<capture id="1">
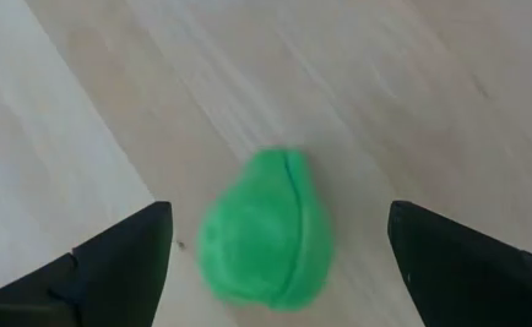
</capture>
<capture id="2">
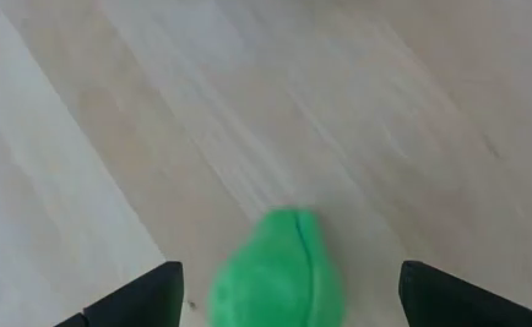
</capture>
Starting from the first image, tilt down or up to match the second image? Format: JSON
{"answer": "up"}
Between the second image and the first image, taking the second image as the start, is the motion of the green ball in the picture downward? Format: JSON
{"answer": "no"}
